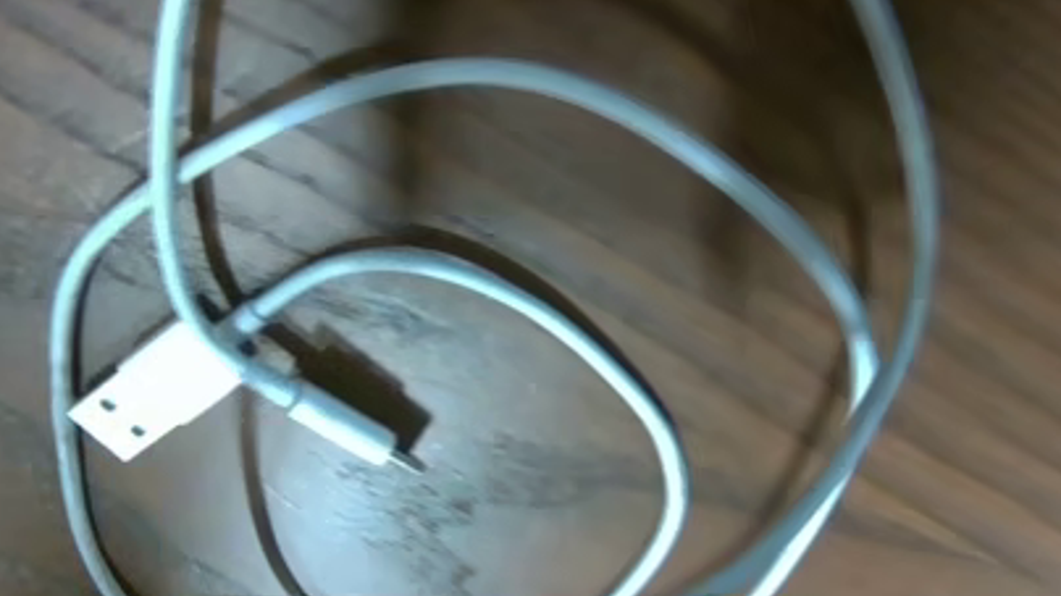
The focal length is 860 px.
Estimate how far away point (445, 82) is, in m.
0.110
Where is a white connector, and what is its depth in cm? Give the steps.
Pixel: (174, 379)
Endpoints: (127, 361), (176, 426)
Size in the image = sqrt((176 - 127)^2 + (426 - 361)^2) = 81 px
Physical size ≈ 1.2 cm
Depth = focal length * physical size / size in the image = 860 * 1.2 / 81 = 12.7 cm
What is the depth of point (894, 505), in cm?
14.7
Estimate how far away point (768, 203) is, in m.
0.119
